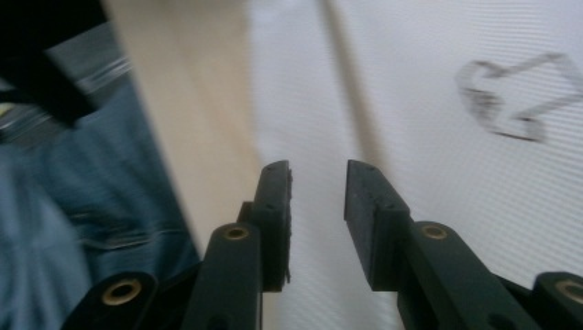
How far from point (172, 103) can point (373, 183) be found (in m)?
0.20

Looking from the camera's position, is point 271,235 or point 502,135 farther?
point 502,135

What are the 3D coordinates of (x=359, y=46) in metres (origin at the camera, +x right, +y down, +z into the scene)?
(0.051, -0.088, 0.222)

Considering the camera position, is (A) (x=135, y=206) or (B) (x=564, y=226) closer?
(B) (x=564, y=226)

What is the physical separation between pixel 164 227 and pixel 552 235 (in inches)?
10.48

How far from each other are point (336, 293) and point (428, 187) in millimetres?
80

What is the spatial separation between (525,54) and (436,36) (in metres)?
0.06

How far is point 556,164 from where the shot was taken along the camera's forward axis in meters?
0.16

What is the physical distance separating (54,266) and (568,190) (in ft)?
1.22

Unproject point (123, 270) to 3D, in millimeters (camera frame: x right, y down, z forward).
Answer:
(-139, 87, 246)

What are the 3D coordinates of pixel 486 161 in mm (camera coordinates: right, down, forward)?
(113, -2, 172)

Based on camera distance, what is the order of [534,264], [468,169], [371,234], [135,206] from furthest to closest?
[135,206] → [468,169] → [534,264] → [371,234]

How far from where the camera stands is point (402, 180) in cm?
17.9

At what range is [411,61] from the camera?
20.8 centimetres

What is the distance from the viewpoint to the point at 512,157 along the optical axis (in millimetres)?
170

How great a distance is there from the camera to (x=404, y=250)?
0.229 ft

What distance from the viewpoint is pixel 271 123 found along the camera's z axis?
214 millimetres

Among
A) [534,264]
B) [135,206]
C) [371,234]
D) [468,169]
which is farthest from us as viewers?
[135,206]

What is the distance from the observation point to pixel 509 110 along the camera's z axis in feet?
0.59

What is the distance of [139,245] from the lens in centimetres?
25.3

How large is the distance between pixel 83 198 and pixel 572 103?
1.244 feet

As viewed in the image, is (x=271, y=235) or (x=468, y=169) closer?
(x=271, y=235)

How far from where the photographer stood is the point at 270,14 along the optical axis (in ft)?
0.83
